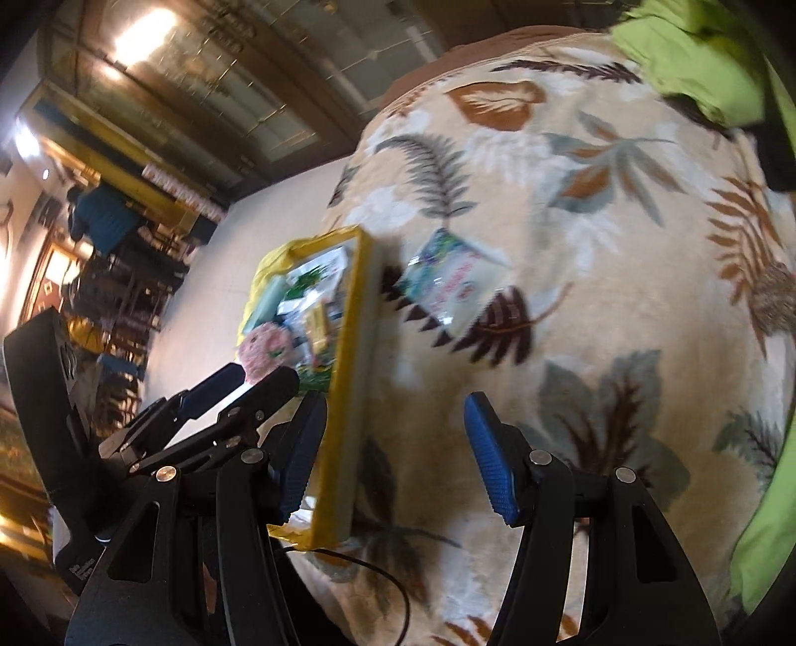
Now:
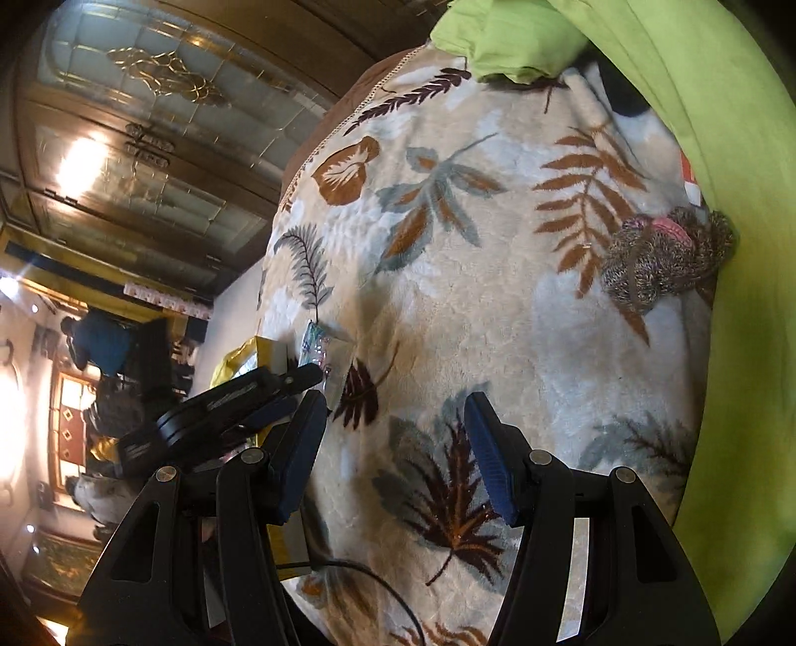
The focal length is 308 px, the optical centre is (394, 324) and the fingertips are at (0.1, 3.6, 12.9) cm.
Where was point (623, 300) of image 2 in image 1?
[770, 317]
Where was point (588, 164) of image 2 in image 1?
[746, 208]
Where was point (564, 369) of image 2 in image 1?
[719, 359]
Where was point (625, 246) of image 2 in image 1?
[775, 280]
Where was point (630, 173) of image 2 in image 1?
[773, 230]
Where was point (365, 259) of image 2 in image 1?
[537, 188]
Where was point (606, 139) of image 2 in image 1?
[763, 197]
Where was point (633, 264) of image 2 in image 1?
[783, 294]
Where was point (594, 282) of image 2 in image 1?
[742, 297]
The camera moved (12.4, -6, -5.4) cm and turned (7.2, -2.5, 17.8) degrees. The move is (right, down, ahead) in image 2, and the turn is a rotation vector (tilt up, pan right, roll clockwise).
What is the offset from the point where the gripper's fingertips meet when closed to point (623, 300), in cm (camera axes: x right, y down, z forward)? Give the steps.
Same point in image 1: (770, 317)
Lens distortion: too large to triangulate
Estimated depth ≈ 12.7 cm
Right of the camera ≈ 11.8 cm
Down from the camera ≈ -1.3 cm
Offset = (right, down, depth) − fingertips = (11.8, -1.3, 12.7) − (0.1, 3.6, 12.9) = (11.7, -4.9, -0.2) cm
Between the fingers? no
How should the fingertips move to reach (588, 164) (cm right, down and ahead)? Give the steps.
Same point in image 1: (746, 208)
Lens distortion: too large to triangulate
Estimated depth ≈ 16.6 cm
Right of the camera ≈ 13.9 cm
Down from the camera ≈ -11.5 cm
Offset = (right, down, depth) − fingertips = (13.9, -11.5, 16.6) − (0.1, 3.6, 12.9) = (13.8, -15.1, 3.7) cm
Between the fingers? no
